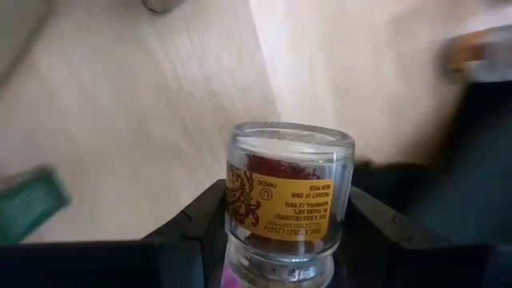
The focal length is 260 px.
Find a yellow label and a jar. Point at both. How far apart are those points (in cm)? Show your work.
Yellow label: pixel (278, 206), depth ≈ 7.1 cm
Jar: pixel (290, 159), depth ≈ 6.9 cm
Gap across the image ≈ 1.3 cm
Depth gap = 7.1 - 6.9 = 0.2 cm
Total distance = √(gap across the image² + depth gap²) = √(1.3² + 0.2²) = 1.3 cm
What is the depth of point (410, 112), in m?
0.23
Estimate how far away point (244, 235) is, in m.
0.08
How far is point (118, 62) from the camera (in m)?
0.17
